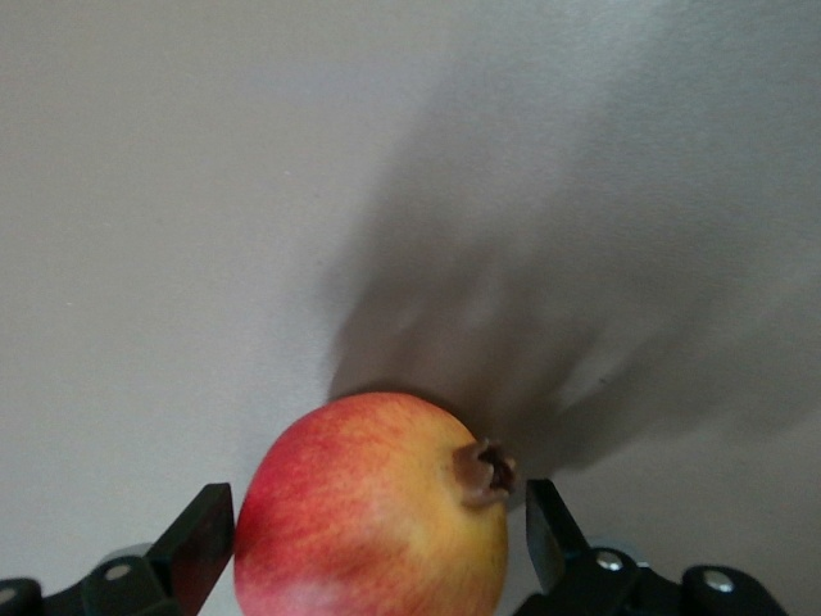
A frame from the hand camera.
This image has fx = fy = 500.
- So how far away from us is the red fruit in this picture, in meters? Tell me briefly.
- 0.119 m from the camera.
